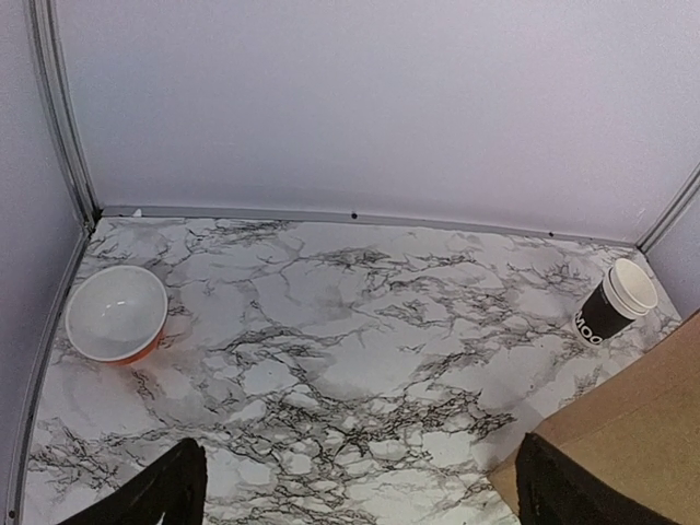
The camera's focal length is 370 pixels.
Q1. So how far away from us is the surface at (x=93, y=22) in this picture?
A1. The depth is 0.293 meters.

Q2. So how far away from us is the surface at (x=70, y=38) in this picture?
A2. The depth is 0.297 meters.

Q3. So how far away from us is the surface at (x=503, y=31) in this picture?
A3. The depth is 0.378 meters.

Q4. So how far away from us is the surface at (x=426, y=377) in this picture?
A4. The depth is 0.410 meters.

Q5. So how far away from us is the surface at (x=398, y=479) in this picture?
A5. The depth is 0.327 meters.

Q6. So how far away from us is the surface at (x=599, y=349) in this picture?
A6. The depth is 0.489 meters.

